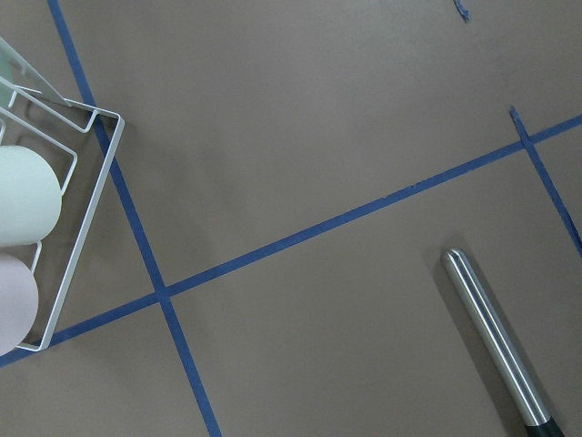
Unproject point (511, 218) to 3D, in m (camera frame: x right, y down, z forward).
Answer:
(0.225, -0.003, 0.432)

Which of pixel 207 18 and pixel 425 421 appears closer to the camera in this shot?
pixel 425 421

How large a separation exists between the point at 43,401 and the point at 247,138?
1.007 ft

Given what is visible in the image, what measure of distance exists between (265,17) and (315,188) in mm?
192

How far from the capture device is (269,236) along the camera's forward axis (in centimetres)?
41.3

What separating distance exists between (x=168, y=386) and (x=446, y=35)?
45.6cm

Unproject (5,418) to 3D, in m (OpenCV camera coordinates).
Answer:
(-0.254, 0.175, 0.373)

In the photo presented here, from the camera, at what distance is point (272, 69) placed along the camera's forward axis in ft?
1.444

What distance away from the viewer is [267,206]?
16.45 inches

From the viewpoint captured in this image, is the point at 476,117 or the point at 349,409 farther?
the point at 476,117

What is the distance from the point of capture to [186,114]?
427 mm

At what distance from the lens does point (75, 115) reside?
1.372 feet

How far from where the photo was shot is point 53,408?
14.84 inches

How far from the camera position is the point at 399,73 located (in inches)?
17.68

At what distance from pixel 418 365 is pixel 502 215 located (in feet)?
0.571

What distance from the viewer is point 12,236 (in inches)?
11.47

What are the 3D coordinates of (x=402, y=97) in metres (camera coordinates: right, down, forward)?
(0.117, -0.129, 0.445)

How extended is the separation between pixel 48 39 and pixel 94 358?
12.61 inches

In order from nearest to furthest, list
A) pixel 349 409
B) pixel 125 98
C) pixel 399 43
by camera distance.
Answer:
pixel 349 409 < pixel 125 98 < pixel 399 43

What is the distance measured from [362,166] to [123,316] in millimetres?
273

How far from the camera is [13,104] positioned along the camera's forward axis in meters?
0.417

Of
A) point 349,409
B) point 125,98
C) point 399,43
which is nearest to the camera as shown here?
point 349,409

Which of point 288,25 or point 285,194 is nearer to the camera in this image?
point 285,194
